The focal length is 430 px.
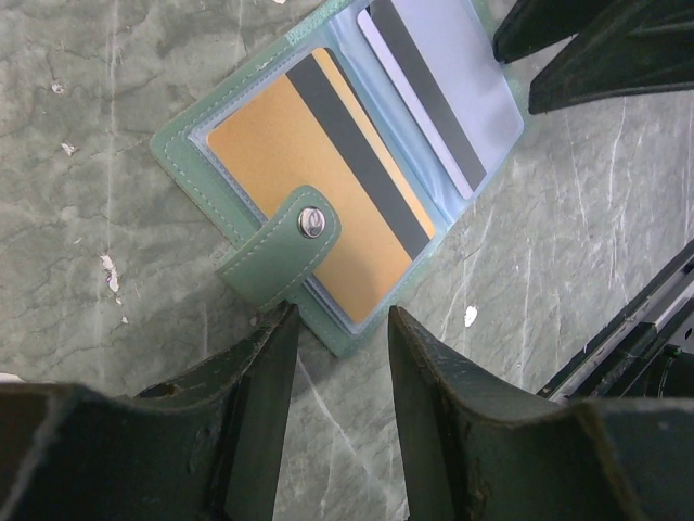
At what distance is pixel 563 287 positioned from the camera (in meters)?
0.257

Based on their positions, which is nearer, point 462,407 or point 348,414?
point 462,407

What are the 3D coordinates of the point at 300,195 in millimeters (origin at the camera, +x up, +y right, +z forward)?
(23, -15, 143)

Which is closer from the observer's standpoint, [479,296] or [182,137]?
[182,137]

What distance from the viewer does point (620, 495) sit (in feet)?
0.096

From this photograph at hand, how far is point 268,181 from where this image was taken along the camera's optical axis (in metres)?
0.139

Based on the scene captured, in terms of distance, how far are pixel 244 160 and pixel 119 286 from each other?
5.3cm

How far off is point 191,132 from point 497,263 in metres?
0.159

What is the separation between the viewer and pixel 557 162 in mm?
244

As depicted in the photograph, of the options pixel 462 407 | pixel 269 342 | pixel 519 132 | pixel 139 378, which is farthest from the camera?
pixel 519 132

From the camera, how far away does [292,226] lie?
14.1 centimetres

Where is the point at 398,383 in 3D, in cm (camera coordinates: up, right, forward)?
(-3.4, 1.5, 11.9)

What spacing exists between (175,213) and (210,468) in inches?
3.46

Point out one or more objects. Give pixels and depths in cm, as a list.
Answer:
- table (88, 272): 11.7 cm
- orange card (272, 163): 13.8 cm
- card holder (175, 147): 12.7 cm
- pale grey card (450, 76): 17.4 cm

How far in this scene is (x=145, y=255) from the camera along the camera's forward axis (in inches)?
4.93

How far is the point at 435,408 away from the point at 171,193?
0.327 ft

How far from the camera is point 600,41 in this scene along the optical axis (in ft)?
0.459

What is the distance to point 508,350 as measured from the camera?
9.07 inches
